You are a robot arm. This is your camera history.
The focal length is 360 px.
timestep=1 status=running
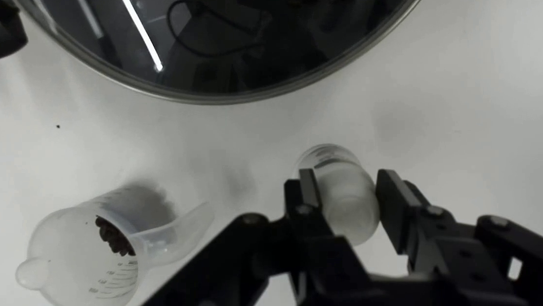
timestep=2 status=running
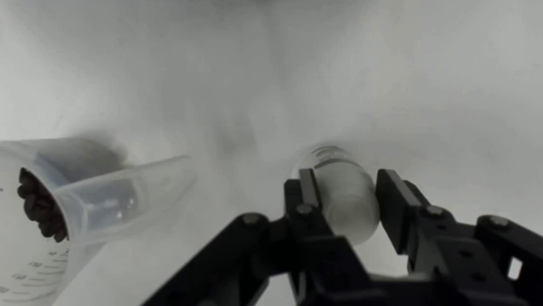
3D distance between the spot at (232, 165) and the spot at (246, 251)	12.8 centimeters
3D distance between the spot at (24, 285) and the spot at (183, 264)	8.6 centimeters
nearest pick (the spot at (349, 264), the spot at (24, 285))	The spot at (349, 264)
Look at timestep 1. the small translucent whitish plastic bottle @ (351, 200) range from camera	15.4 centimeters
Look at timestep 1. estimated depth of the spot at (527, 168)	28.6 centimeters
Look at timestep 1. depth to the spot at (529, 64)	27.3 centimeters
